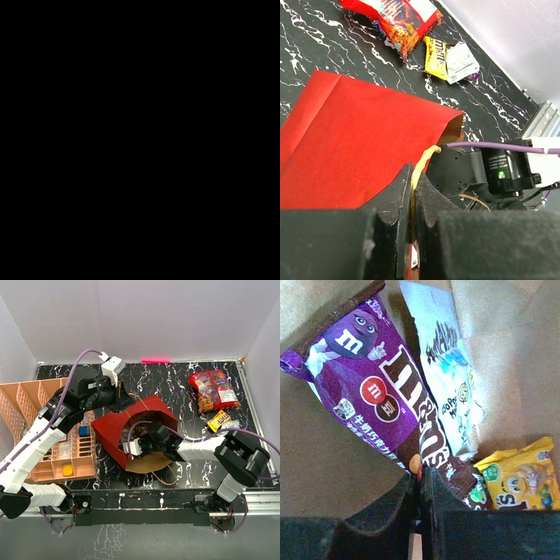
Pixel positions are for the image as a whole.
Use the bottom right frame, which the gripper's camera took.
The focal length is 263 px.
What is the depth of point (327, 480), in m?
0.127
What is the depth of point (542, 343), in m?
0.188
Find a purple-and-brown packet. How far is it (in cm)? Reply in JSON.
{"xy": [365, 380], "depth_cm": 11.0}
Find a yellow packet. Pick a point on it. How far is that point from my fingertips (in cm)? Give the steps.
Where the fingertips would meet: at (420, 472), depth ≈ 14.9 cm
Yellow packet: at (521, 480), depth ≈ 21.0 cm
Ahead = object depth - fingertip depth = 21.0 - 14.9 = 6.1 cm
Right of the fingertips ≈ 7.7 cm
Down from the fingertips ≈ 1.4 cm
Straight-line distance = sqrt(ahead^2 + right^2 + down^2) = sqrt(6.1^2 + 7.7^2 + 1.4^2) = 9.9 cm
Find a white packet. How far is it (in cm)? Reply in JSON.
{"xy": [448, 393], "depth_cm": 16.6}
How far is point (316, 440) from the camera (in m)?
0.122
